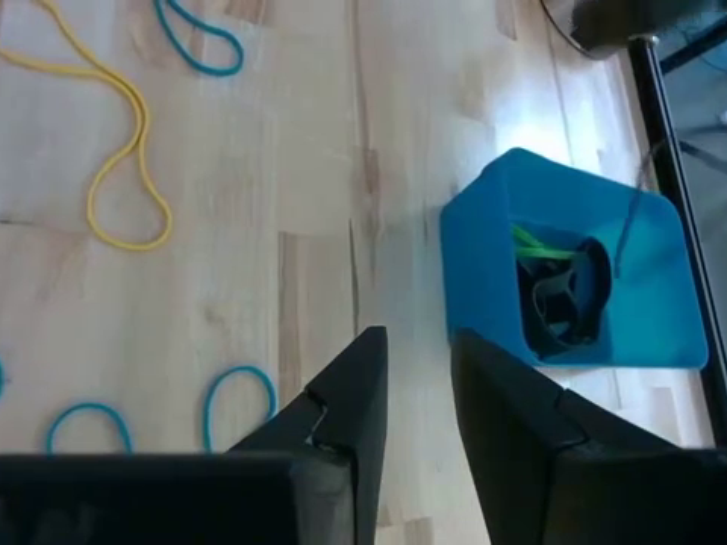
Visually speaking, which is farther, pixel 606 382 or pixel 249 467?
pixel 606 382

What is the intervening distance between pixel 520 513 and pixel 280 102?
0.266 m

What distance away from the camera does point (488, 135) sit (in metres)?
0.375

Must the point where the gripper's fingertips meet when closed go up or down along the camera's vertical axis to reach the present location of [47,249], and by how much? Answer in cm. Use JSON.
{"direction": "up", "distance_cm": 2.8}

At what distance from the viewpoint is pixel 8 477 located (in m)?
0.035

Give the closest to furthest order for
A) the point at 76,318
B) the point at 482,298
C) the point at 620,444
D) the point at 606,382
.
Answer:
1. the point at 620,444
2. the point at 76,318
3. the point at 482,298
4. the point at 606,382

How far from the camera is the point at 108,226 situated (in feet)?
0.742

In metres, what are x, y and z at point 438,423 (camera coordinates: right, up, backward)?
(0.044, -0.088, -0.287)

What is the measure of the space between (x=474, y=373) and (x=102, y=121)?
22.4cm

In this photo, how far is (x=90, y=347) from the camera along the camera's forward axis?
21.1cm

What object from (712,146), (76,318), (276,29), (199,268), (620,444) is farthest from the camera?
(712,146)

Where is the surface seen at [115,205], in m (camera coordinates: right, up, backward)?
(-0.113, 0.031, -0.230)

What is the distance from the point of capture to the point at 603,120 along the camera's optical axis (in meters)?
0.467

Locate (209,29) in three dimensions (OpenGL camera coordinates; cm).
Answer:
(-8.6, 13.6, -27.7)

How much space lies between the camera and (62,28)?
0.237 m

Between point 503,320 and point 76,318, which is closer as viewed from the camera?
point 76,318

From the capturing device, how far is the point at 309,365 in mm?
257

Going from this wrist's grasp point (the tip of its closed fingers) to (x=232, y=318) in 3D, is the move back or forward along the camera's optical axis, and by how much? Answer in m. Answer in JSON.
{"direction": "forward", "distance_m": 0.135}

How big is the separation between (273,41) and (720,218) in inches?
110.66

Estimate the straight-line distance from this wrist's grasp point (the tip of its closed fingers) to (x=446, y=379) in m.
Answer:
0.198

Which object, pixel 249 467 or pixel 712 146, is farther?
pixel 712 146

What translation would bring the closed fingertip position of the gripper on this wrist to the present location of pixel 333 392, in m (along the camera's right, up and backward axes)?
(-0.019, 0.000, 0.035)

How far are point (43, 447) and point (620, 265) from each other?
15.40 inches

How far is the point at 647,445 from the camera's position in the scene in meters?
0.059

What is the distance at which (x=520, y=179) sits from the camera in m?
0.306

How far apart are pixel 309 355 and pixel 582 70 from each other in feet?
1.319

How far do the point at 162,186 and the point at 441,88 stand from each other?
0.709 feet
